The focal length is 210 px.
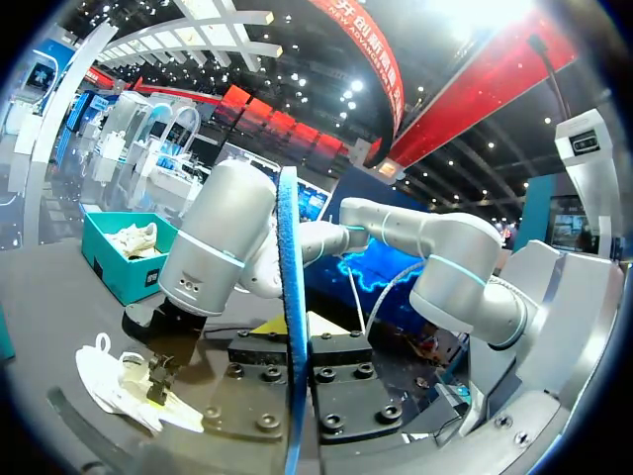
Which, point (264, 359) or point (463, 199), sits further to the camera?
point (463, 199)

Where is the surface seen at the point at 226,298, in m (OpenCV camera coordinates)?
(-0.101, 0.075, 0.236)

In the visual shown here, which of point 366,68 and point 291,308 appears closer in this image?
point 291,308

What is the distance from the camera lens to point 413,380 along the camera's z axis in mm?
1881

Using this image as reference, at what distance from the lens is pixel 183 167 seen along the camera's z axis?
4.670m

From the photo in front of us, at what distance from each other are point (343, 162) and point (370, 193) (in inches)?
189.72

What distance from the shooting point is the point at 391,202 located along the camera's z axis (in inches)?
82.00

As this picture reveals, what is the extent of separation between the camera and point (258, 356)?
7.3cm

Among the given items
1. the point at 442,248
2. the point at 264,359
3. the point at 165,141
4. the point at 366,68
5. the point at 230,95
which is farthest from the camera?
the point at 230,95

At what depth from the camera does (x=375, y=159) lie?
239.58 inches

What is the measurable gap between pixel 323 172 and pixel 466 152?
4.470 meters

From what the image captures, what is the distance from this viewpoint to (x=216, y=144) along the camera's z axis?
579.2cm

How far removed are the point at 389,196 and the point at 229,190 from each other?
2.124 metres

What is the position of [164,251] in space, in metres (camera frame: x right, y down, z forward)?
(-0.604, 0.063, 0.724)

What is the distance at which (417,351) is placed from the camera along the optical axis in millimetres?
2595

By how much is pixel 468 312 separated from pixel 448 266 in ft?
0.265

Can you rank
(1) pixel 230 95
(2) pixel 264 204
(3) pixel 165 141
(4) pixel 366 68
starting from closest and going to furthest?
(2) pixel 264 204 < (4) pixel 366 68 < (3) pixel 165 141 < (1) pixel 230 95

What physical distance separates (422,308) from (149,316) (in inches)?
24.80

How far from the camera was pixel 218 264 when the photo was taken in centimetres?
21.1

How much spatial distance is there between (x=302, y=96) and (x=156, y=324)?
7.017 meters

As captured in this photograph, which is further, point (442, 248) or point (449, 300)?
point (442, 248)

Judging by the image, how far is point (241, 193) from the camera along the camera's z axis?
0.223 m

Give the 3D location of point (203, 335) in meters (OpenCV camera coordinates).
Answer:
(-0.296, 0.277, 0.484)
